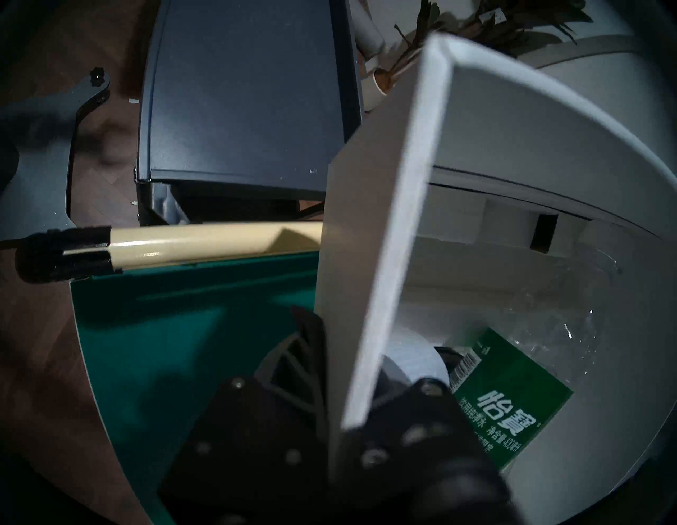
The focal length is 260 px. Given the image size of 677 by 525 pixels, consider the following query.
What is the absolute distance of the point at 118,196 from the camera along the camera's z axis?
87.8cm

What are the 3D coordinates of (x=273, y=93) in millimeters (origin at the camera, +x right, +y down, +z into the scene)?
(-101, -276, 397)

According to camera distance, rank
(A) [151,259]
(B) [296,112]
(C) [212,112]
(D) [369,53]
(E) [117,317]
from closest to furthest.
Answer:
(A) [151,259], (E) [117,317], (C) [212,112], (B) [296,112], (D) [369,53]

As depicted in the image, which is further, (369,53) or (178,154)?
(369,53)

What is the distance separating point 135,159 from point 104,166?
5.02 inches

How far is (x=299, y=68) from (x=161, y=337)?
0.499 m

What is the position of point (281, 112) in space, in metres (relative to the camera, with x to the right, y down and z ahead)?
(-0.089, -0.245, 0.405)

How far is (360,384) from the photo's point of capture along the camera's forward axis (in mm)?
51

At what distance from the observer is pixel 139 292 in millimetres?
319

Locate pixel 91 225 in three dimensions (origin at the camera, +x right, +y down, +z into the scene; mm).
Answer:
(-908, -137, 818)

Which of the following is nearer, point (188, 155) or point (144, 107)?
point (144, 107)

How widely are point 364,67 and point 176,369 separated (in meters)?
2.226

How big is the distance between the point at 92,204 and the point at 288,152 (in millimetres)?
930

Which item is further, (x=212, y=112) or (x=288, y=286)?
(x=288, y=286)

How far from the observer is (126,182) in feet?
2.942

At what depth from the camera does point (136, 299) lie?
316 millimetres

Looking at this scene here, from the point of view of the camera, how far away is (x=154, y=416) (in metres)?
0.314

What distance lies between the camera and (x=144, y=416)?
1.004 feet

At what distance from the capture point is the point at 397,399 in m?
0.059

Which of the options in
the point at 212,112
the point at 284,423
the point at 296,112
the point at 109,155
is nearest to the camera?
the point at 284,423

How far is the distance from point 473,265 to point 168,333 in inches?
15.01

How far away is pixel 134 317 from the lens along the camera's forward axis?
0.313m

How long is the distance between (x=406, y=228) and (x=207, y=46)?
470 mm
